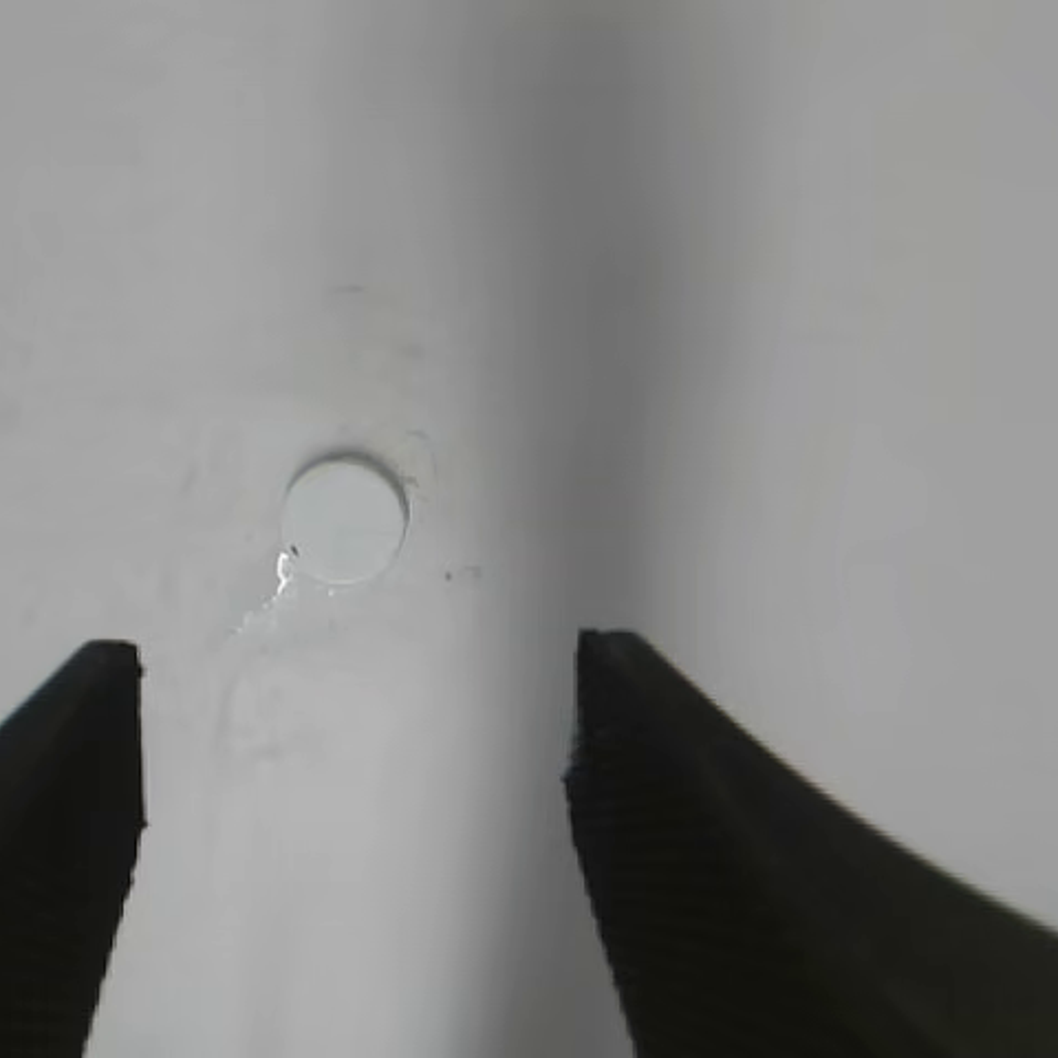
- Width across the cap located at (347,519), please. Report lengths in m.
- 0.038 meters
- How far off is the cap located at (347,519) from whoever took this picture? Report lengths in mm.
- 328 millimeters
